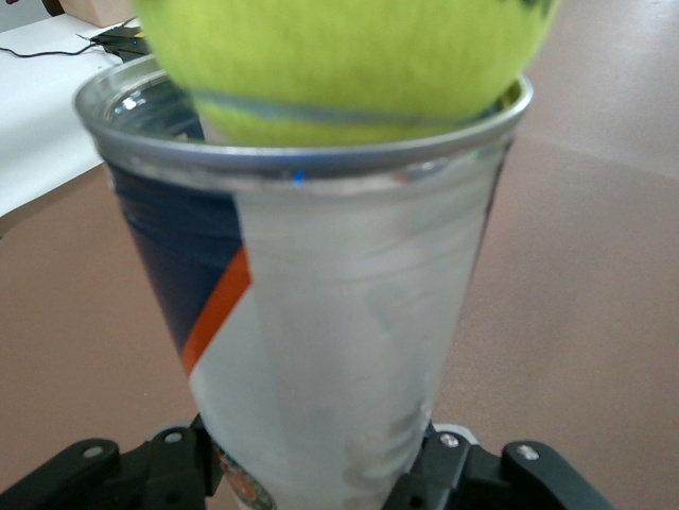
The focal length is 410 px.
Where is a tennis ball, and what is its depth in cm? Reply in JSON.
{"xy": [277, 71], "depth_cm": 7.0}
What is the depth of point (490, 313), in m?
0.279
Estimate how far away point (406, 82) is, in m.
0.076
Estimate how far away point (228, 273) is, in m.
0.073
